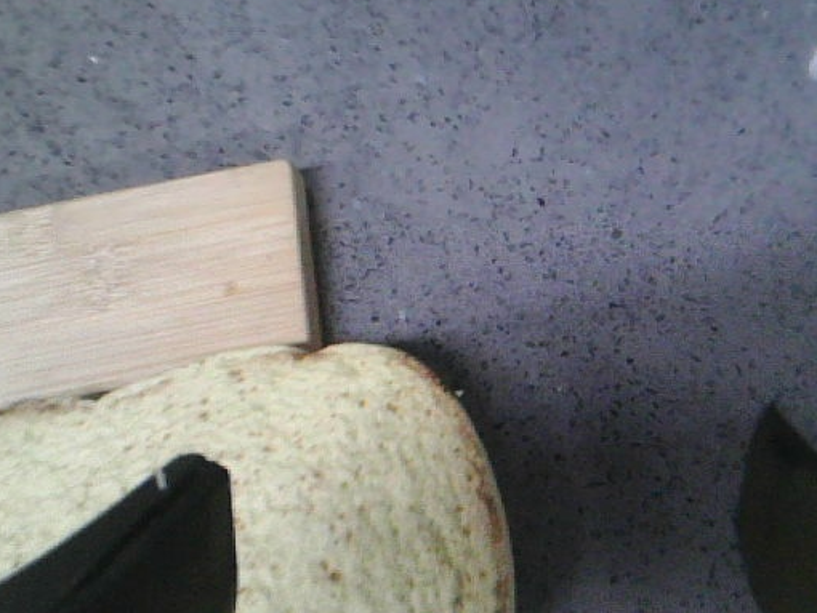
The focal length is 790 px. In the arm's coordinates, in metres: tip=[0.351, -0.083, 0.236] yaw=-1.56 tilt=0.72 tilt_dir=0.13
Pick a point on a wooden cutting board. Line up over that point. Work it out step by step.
Wooden cutting board: at (88, 295)
Where the gripper would land: (529, 545)
Offset right in the picture ~ -0.136 m
Offset up in the picture ~ 0.078 m
Picture right, in the arm's axes = (cos(yaw), sin(yaw)) = (cos(-1.56), sin(-1.56)) = (0.011, -1.000)
Picture up, in the arm's axes = (-sin(yaw), cos(yaw)) = (1.000, 0.011)
Move = offset right * picture right + offset up * picture up = -0.136 * (0.011, -1.000) + 0.078 * (1.000, 0.011) = (0.077, 0.137) m
Target = tip + move = (0.351, -0.083) + (0.077, 0.137) = (0.428, 0.054) m
Distance to move = sqrt(0.077**2 + 0.137**2) = 0.157 m
Lined up already (within 0.02 m)? 0.157 >= 0.02, so no
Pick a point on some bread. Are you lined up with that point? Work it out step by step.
Bread: at (377, 567)
Where the gripper would land: (529, 545)
Offset right in the picture ~ -0.038 m
Offset up in the picture ~ -0.006 m
Picture right, in the arm's axes = (cos(yaw), sin(yaw)) = (cos(-1.56), sin(-1.56)) = (0.011, -1.000)
Picture up, in the arm's axes = (-sin(yaw), cos(yaw)) = (1.000, 0.011)
Move = offset right * picture right + offset up * picture up = -0.038 * (0.011, -1.000) + (-0.006) * (1.000, 0.011) = (-0.006, 0.038) m
Target = tip + move = (0.351, -0.083) + (-0.006, 0.038) = (0.345, -0.045) m
Distance to move = sqrt((-0.006)**2 + 0.038**2) = 0.038 m
Lined up (within 0.02 m)? 0.038 >= 0.02, so no
